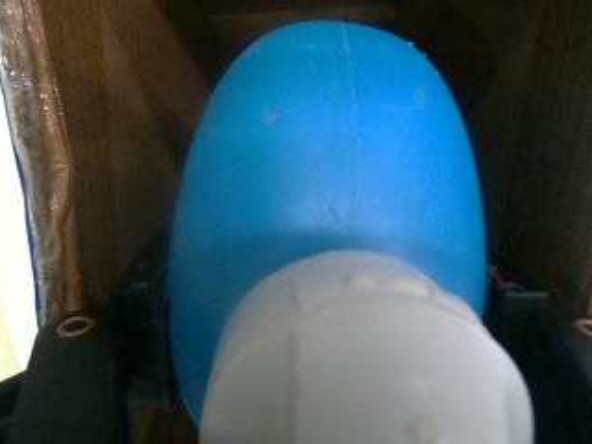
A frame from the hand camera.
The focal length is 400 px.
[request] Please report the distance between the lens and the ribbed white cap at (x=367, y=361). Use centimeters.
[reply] around 4.9cm
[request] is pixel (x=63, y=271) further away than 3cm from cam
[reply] yes
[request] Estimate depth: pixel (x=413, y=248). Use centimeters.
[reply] around 7.1cm
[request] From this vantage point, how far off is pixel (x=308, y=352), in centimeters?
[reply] around 5.0cm
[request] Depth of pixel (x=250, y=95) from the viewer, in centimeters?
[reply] around 7.1cm
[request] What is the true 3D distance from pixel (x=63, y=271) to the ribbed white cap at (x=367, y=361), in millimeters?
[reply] around 55mm
